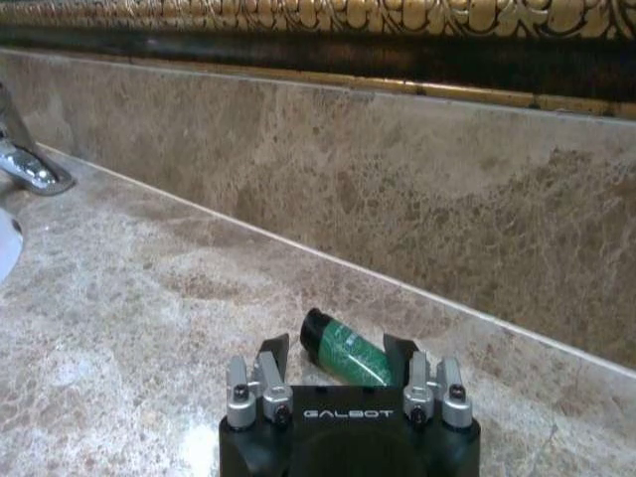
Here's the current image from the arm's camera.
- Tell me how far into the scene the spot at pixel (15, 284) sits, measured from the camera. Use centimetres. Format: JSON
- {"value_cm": 31.3}
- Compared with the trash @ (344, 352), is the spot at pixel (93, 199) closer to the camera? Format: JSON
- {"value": false}
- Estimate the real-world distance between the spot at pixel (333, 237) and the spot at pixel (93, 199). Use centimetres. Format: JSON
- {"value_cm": 34.5}
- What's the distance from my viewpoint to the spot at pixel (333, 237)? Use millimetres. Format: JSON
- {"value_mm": 295}
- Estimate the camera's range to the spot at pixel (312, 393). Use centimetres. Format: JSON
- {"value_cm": 14.0}
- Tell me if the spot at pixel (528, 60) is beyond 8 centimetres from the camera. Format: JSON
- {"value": true}
